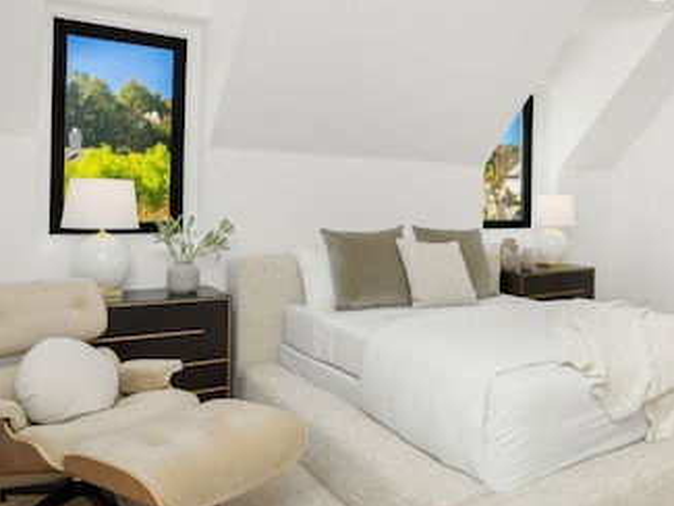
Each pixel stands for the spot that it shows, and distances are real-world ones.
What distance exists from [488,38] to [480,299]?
167 cm

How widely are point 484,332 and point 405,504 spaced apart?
0.80m

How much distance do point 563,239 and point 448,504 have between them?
3302 millimetres

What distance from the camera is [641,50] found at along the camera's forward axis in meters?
4.48

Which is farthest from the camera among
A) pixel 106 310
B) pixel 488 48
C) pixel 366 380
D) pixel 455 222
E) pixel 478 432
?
pixel 455 222

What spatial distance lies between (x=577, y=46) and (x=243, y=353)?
362cm

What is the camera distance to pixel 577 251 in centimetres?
552

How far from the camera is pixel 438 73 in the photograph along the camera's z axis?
403 cm

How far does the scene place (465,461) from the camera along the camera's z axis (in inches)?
85.3

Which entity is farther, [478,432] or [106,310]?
[106,310]

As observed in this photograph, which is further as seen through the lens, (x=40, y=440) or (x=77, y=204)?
(x=77, y=204)

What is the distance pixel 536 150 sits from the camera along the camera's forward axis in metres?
5.41

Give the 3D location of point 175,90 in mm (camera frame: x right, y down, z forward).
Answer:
(-935, -986, 4044)

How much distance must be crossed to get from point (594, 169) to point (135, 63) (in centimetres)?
383

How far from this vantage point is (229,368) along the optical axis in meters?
3.70

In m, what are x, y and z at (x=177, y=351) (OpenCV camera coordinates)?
(-0.78, 0.49, 3.56)

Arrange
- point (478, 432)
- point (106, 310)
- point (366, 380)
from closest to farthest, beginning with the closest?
point (478, 432) → point (366, 380) → point (106, 310)

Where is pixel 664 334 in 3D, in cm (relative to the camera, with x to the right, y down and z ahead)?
(132, 34, 242)

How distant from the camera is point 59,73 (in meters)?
3.76

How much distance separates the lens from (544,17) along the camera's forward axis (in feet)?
12.7

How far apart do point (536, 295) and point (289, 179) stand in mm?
1949

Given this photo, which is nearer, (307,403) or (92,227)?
(307,403)

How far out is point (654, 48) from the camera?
4.44 metres
